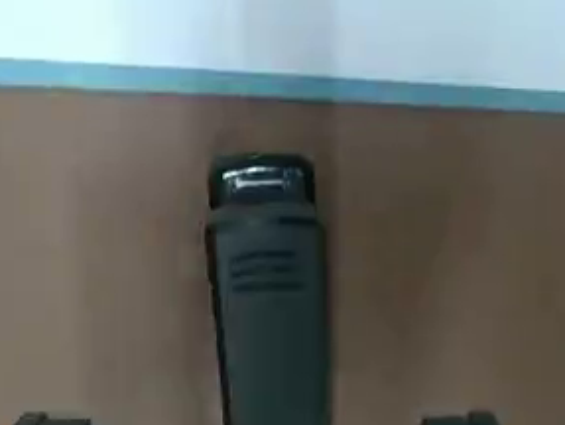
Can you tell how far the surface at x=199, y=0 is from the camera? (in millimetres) Around 268 millimetres.
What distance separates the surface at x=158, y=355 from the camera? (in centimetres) Around 29.4 centimetres.
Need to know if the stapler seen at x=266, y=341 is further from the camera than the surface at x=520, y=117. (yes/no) No.
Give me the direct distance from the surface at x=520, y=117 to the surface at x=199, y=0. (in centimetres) Around 12.6 centimetres.
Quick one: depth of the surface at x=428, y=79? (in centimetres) Around 27.8 centimetres.
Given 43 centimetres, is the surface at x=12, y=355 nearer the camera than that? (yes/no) Yes.
